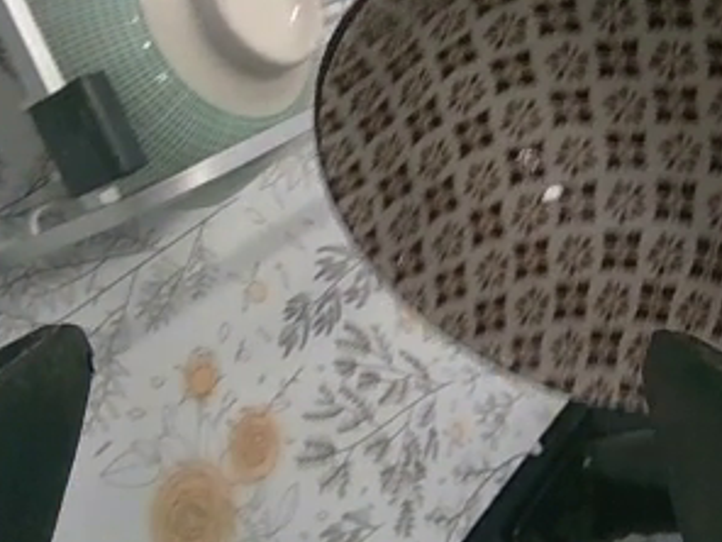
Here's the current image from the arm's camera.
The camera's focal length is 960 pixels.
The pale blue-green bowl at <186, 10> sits 0.286 m from the camera.
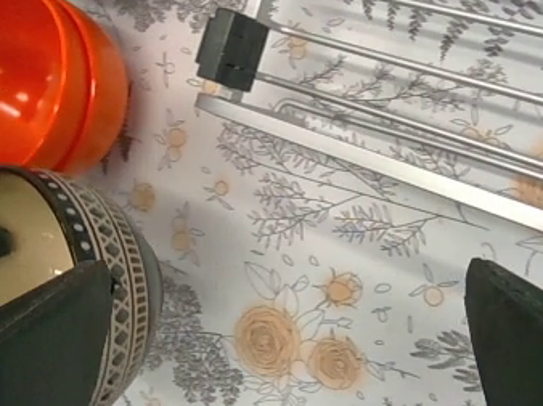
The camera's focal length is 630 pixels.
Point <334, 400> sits 0.327 m from the camera.
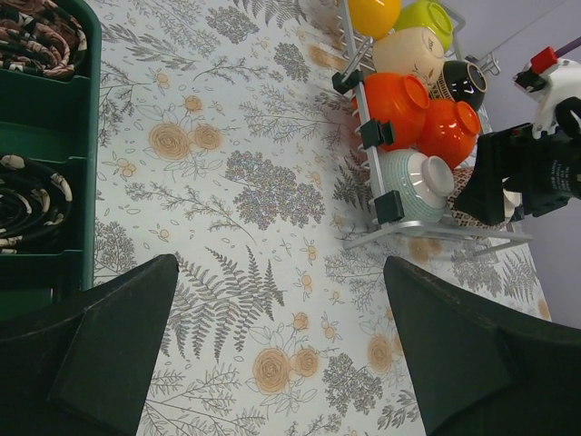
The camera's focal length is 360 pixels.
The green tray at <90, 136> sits 0.219 m from the camera.
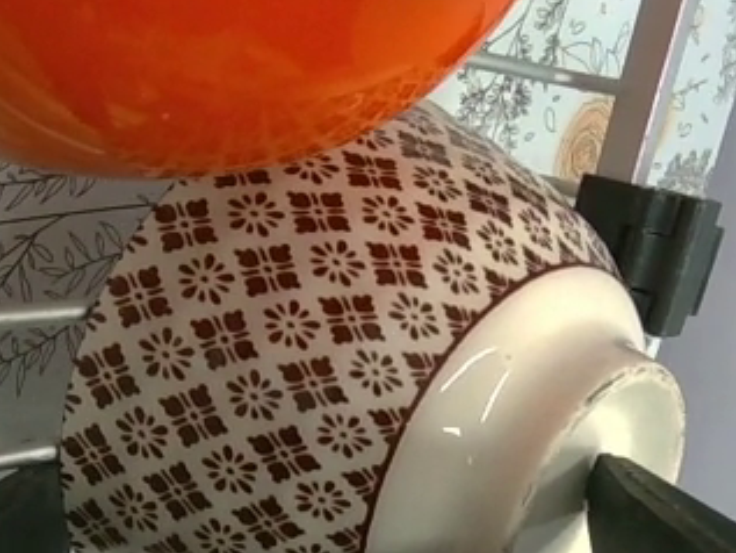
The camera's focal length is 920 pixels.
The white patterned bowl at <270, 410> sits 0.109 m from the camera.
